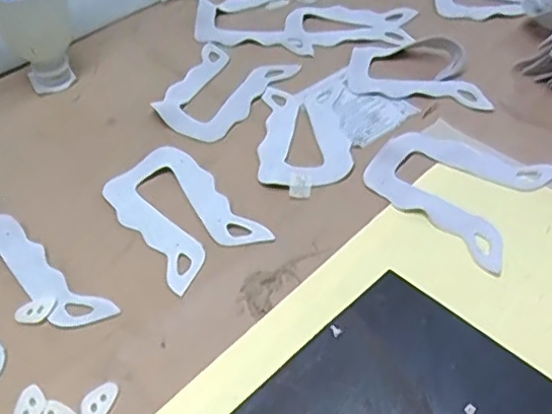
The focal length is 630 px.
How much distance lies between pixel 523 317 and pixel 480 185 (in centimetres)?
11.5

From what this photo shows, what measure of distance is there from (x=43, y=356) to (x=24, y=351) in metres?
0.013

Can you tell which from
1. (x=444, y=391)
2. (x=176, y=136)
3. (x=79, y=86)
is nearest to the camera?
(x=444, y=391)

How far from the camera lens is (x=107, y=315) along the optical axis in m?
0.403

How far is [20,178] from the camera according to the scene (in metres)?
0.492

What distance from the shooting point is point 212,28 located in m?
0.620

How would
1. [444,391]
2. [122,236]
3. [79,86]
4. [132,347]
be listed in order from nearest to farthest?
1. [444,391]
2. [132,347]
3. [122,236]
4. [79,86]

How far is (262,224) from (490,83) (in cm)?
25.4

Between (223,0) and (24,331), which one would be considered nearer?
(24,331)

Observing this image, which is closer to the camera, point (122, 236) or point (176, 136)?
point (122, 236)

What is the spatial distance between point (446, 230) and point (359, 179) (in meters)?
0.077

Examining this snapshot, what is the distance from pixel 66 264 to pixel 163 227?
0.069 meters

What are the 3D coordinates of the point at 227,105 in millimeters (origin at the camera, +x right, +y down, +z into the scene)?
(-41, -86, 535)

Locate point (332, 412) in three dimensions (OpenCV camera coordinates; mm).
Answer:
(30, 108, 328)

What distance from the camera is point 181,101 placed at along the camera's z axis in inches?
21.27

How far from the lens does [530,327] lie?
38.1 centimetres

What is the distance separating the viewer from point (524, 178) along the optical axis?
1.516 feet

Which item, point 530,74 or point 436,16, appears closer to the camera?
point 530,74

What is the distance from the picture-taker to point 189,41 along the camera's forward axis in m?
0.614

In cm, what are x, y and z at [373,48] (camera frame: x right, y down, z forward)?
(9.1, -14.7, 57.8)

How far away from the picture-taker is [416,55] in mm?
582

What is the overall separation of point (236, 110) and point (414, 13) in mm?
220

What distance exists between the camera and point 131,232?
449mm
